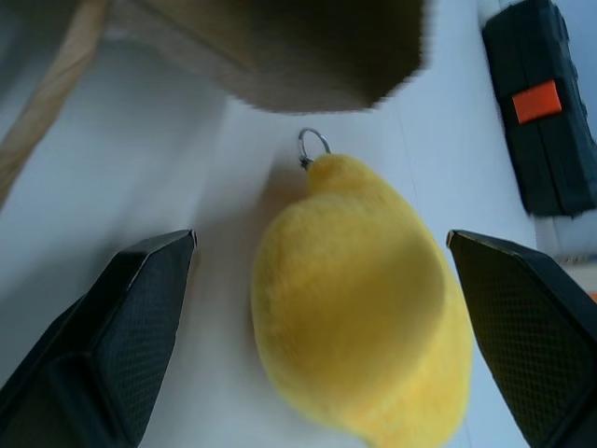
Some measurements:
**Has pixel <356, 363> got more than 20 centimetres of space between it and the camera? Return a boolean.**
False

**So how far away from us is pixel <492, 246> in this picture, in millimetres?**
It's 82 millimetres away.

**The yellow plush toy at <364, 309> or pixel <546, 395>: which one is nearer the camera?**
Closer: pixel <546, 395>

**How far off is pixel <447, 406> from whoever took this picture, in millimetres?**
About 116 millimetres from the camera.

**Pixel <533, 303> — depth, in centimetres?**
The depth is 6.8 centimetres.

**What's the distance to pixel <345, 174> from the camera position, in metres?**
Pixel <345, 174> sits about 0.117 metres away.

